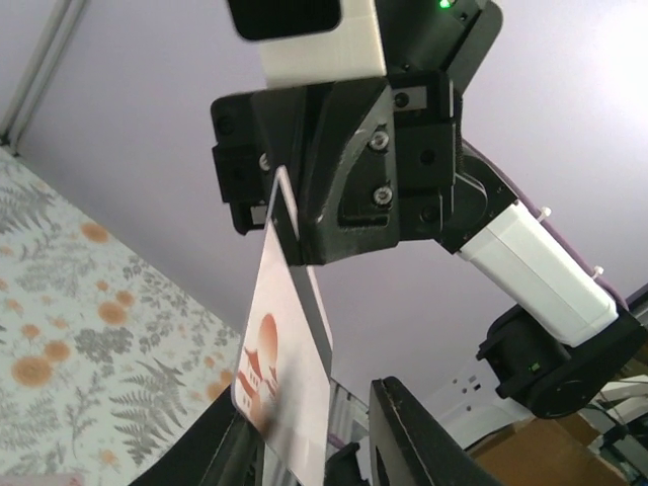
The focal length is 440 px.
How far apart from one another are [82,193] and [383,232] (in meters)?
0.80

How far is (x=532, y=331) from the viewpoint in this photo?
16.55 inches

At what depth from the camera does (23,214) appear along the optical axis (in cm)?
64.6

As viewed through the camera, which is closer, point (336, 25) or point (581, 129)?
point (336, 25)

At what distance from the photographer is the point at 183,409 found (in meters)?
0.59

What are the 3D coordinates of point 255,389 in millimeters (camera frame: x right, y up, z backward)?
(-13, -28, -83)

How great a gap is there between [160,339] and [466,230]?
514 mm

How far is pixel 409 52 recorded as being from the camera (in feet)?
0.74

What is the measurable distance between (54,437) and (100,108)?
53.9 cm

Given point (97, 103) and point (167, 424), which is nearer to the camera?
point (167, 424)

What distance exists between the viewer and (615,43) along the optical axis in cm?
59.9

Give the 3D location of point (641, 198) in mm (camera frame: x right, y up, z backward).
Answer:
(475, 66, -665)

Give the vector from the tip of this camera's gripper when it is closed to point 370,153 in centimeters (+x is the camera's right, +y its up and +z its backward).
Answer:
(1.8, 6.8, -7.0)

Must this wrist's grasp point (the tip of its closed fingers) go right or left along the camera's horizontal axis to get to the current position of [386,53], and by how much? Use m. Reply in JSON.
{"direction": "right", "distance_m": 0.033}

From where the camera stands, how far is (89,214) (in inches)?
31.93

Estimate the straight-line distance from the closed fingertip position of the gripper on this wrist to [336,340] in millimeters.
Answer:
753

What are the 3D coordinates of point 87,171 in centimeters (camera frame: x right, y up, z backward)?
(-43.5, 13.1, -78.9)

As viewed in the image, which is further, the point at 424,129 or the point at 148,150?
the point at 148,150

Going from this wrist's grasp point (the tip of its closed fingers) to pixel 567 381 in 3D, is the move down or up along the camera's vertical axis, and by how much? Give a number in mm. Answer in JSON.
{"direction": "down", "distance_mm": 88}

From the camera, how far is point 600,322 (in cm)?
37.3

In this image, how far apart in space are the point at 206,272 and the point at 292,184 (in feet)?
2.40

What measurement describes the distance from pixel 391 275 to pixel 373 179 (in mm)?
620

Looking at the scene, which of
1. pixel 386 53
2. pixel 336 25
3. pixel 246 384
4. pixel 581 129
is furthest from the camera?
pixel 581 129

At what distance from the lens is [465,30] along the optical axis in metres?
0.23

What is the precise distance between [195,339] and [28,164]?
1.541 ft

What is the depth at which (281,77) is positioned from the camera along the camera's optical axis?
6.86 inches

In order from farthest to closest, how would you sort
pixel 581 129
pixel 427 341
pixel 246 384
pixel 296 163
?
pixel 427 341
pixel 581 129
pixel 296 163
pixel 246 384
